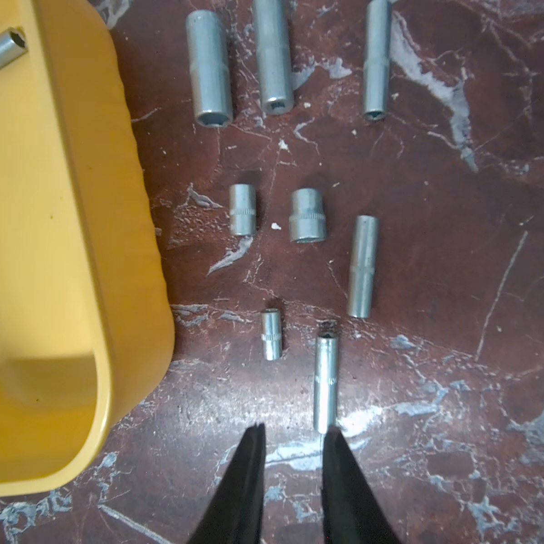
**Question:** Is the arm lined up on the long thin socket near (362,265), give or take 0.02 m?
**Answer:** No.

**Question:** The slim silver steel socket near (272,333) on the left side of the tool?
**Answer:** Yes.

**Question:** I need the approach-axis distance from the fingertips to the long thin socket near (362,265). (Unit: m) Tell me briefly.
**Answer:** 0.071 m along the approach axis.

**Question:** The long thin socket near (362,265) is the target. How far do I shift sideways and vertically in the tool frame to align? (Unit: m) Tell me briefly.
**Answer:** Shift 0.034 m to the right and 0.022 m up.

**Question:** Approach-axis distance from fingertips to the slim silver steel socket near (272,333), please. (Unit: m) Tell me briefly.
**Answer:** About 0.068 m, forward only.

